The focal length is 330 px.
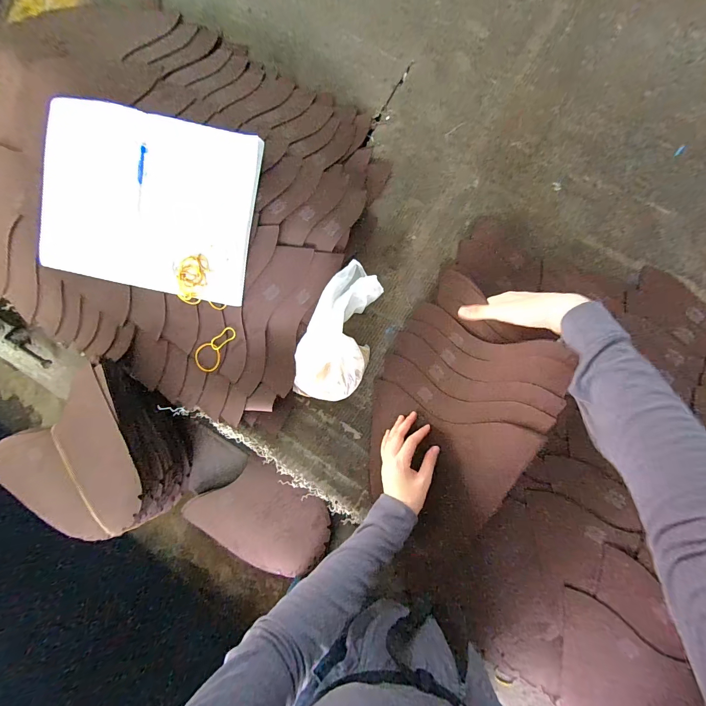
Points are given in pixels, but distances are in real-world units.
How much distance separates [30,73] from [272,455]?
2.242 ft

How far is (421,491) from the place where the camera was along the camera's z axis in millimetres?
470

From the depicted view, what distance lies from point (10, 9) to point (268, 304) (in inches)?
86.04

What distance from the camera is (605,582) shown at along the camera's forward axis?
1.444ft

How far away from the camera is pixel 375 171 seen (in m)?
0.557

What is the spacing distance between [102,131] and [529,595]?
912 mm

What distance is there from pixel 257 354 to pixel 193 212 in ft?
0.784

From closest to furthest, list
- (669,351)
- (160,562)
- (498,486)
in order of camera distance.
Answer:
(498,486), (669,351), (160,562)

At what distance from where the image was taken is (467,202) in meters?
0.544

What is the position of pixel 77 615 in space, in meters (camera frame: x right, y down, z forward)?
(-0.773, 0.736, 0.915)

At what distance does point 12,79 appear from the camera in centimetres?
50.1

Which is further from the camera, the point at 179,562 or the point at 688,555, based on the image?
the point at 179,562

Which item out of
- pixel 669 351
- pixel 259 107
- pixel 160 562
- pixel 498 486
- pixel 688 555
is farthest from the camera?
pixel 160 562

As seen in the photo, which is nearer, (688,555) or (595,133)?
(688,555)

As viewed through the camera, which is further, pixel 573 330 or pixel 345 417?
pixel 345 417

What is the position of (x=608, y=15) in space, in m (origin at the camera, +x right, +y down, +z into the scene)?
(0.393, -0.521, 0.503)

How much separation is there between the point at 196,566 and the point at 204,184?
1420 mm

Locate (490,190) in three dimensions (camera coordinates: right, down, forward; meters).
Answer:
(0.227, -0.268, 0.539)

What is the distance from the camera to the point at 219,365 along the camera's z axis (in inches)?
21.46

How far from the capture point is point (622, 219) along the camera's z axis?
1.656 ft

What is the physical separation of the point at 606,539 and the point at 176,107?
0.869 meters

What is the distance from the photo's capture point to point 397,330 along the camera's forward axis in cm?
56.9

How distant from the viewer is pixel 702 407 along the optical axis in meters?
0.471
